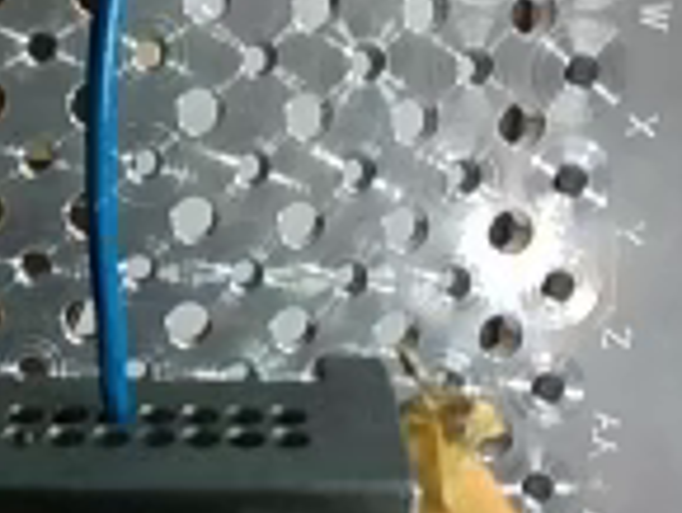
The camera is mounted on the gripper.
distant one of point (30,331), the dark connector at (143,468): Point (30,331)
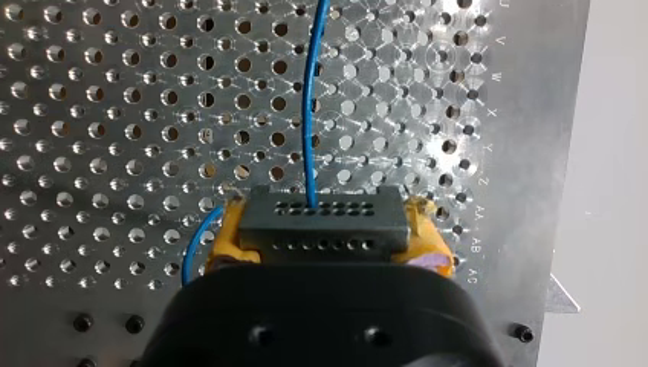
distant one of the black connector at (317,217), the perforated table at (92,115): The perforated table
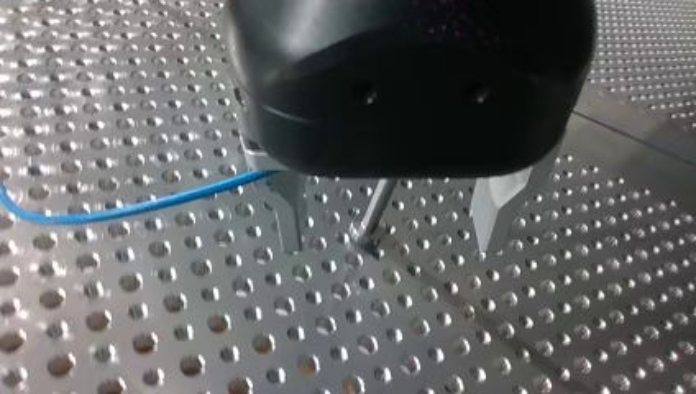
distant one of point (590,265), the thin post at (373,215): Point (590,265)
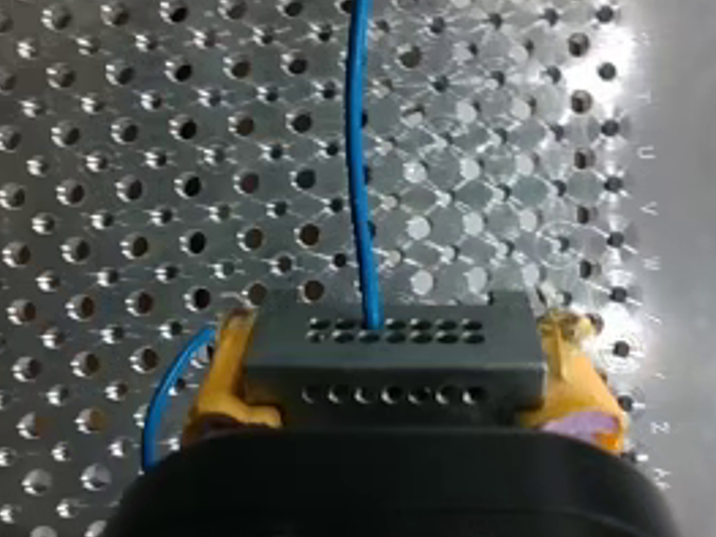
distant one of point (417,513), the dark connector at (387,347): The dark connector at (387,347)
